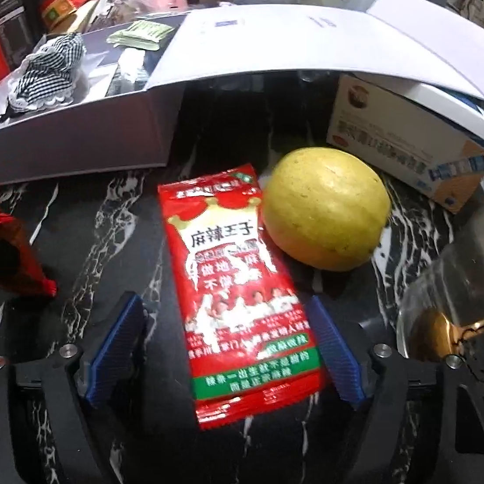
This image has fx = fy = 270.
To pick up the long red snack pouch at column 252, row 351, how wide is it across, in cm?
approx. 5.2 centimetres
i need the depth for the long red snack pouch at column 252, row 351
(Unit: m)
approx. 0.102 metres
